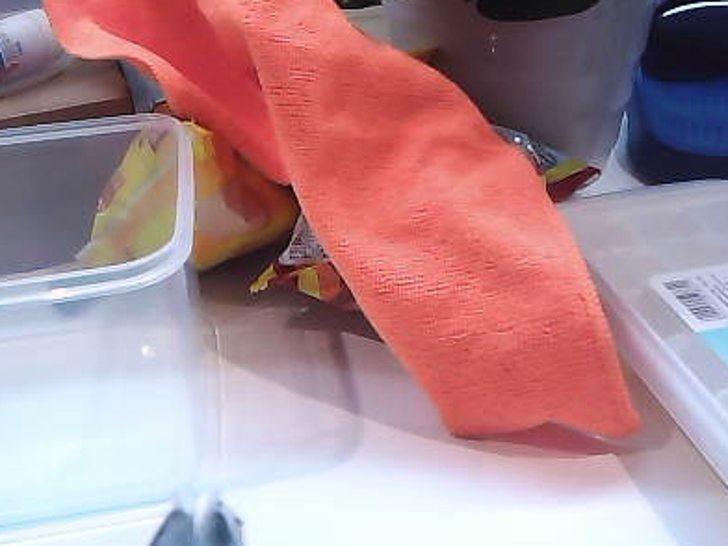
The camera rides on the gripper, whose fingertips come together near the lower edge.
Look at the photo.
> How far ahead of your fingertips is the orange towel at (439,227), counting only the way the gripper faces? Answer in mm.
209
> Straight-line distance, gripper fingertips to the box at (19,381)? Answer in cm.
21.0
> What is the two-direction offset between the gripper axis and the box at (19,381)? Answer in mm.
80 left, 123 down
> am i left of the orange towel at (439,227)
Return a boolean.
True
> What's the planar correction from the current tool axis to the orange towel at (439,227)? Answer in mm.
69 right, 97 down
